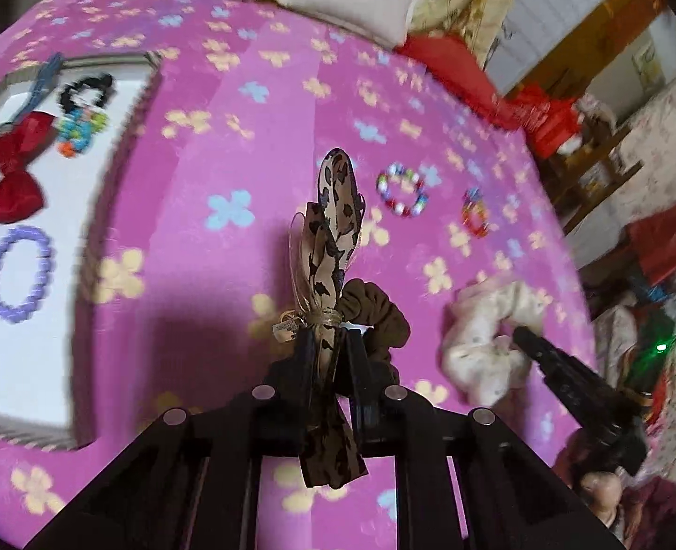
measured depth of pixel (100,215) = 13.3 centimetres
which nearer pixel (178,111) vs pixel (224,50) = pixel (178,111)
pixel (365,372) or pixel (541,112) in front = pixel (365,372)
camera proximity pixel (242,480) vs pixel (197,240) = pixel (242,480)
